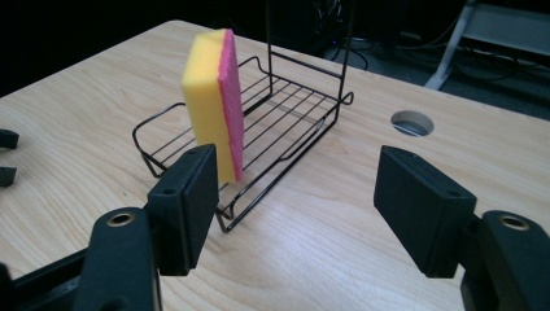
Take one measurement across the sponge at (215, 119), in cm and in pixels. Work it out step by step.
Actual size ≈ 12.0 cm
Endpoints: (204, 32), (223, 181)
Size in the image = sqrt((223 - 204)^2 + (181 - 32)^2) = 150 px
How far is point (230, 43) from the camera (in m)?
0.204
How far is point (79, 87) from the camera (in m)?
0.453
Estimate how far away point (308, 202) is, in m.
0.276
